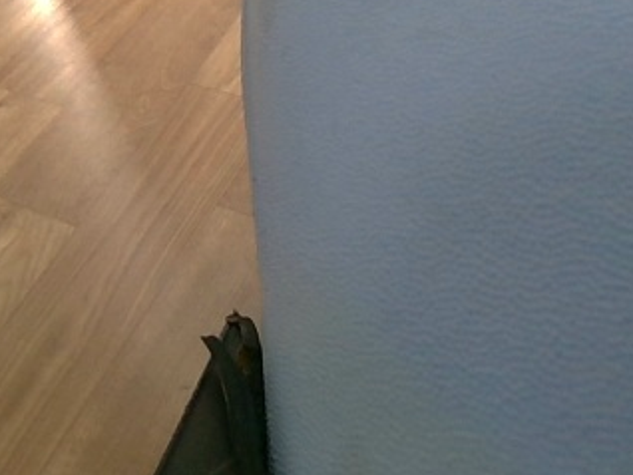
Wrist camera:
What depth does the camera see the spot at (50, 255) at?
Roughly 69.4 cm from the viewpoint.
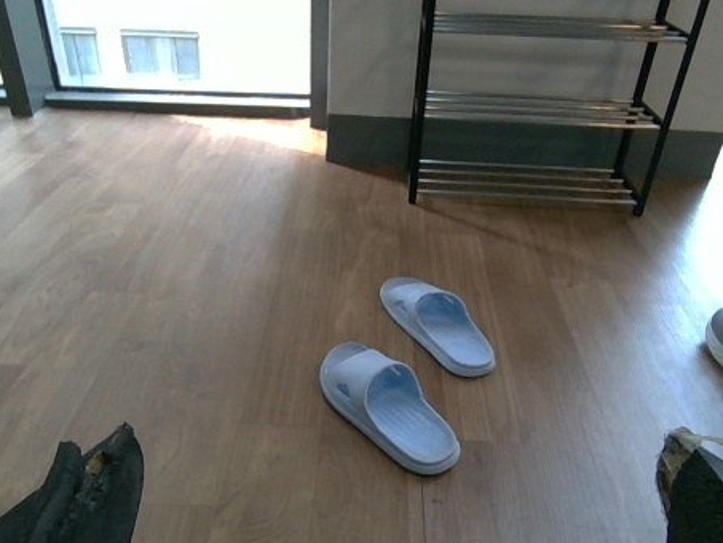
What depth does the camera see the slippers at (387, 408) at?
Roughly 78.0 cm from the viewpoint.
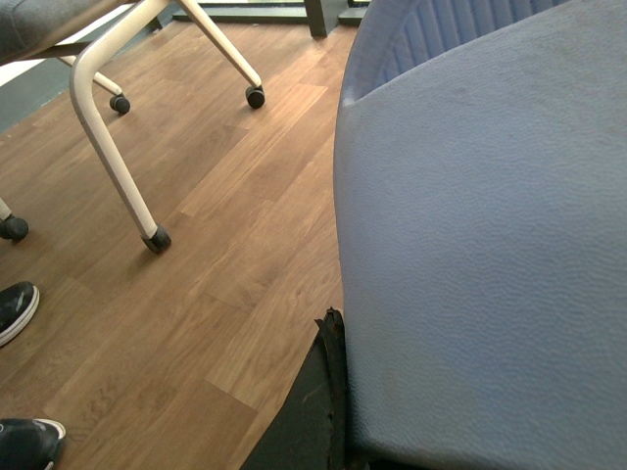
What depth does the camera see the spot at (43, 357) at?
Roughly 69.2 cm from the viewpoint.
